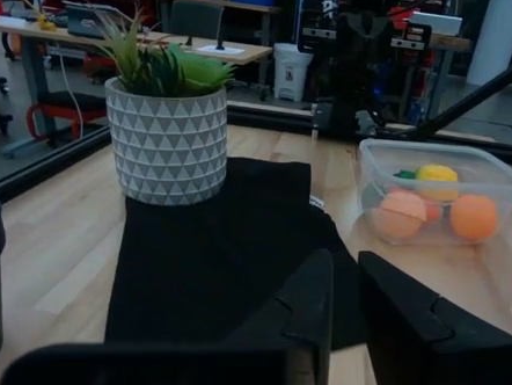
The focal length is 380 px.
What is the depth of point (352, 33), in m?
0.504
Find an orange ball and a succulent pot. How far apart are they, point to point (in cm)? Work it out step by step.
Orange ball: pixel (475, 217), depth ≈ 41.3 cm
Succulent pot: pixel (168, 130), depth ≈ 40.2 cm
Gap in the image plane ≈ 34.7 cm
Depth gap = 41.3 − 40.2 = 1.1 cm
Distance = √(gap in the image plane² + depth gap²) = √(34.7² + 1.1²) = 34.7 cm
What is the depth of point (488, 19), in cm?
467.1
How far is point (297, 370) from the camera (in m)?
0.042
